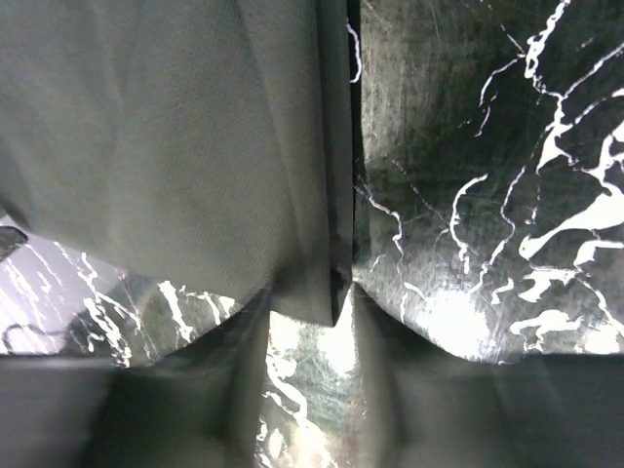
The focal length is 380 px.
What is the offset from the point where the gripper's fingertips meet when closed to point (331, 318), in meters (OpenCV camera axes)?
(0.009, 0.016, 0.021)

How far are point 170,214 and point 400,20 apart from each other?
0.423 ft

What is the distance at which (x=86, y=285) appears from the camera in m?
0.287

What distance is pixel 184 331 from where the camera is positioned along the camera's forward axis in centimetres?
26.4

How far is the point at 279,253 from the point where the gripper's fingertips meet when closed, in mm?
26

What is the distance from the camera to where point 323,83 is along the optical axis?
0.125 meters

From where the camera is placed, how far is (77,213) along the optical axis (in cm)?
21.8

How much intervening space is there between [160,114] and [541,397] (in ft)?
0.525

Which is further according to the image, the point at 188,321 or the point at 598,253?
the point at 188,321

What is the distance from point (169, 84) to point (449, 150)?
4.21 inches

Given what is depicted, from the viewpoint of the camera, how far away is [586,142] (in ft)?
0.342

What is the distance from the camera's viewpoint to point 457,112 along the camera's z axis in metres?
0.113

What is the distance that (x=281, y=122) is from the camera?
0.454 feet

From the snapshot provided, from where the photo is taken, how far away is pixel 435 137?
0.394 feet

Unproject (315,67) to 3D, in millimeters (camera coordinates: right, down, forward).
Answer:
(0, -55, 122)

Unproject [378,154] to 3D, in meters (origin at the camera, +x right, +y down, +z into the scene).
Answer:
(0.022, -0.029, 0.131)

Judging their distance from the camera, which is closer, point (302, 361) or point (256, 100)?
point (256, 100)

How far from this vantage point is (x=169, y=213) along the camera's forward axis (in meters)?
0.180

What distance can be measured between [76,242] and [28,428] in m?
0.241

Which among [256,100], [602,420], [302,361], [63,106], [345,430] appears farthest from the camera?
[345,430]

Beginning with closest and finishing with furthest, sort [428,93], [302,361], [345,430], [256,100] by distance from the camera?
[428,93] < [256,100] < [302,361] < [345,430]

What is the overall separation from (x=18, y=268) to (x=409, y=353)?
0.367 m

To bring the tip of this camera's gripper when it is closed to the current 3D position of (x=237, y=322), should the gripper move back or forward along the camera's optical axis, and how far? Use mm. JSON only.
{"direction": "back", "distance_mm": 49}

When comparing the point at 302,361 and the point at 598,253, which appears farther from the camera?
the point at 302,361

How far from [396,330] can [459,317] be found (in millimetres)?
76

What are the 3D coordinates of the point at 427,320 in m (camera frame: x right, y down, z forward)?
(0.048, 0.036, 0.166)

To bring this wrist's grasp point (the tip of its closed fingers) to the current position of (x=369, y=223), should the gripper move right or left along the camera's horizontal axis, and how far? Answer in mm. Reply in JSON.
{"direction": "right", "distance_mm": 23}
